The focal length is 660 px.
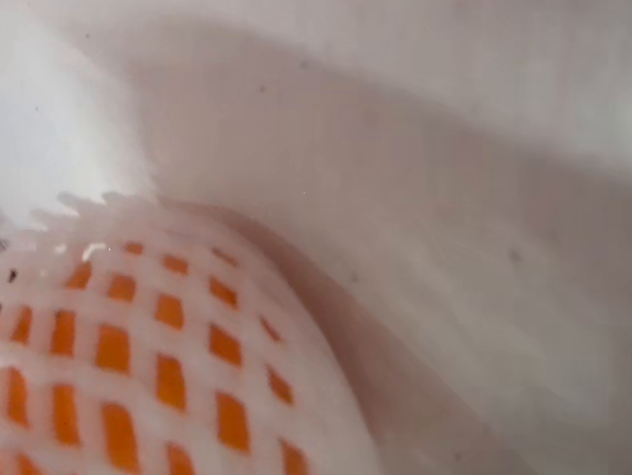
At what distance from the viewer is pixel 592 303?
0.07 meters

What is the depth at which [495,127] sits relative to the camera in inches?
2.76

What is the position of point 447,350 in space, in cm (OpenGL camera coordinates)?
(1.6, -1.4, -9.4)

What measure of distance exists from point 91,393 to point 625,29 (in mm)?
69

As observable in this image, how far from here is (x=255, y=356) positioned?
91 millimetres

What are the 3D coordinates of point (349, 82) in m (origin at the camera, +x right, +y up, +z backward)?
(0.003, 0.018, -0.081)

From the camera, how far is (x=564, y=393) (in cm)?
8.2

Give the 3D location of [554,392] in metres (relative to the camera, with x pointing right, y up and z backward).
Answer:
(0.025, -0.016, -0.084)

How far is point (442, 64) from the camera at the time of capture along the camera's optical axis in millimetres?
70

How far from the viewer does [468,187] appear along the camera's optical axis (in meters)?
0.08

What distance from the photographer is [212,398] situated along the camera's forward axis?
0.09m

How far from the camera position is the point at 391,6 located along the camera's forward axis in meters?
0.07

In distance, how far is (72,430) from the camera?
3.23 inches
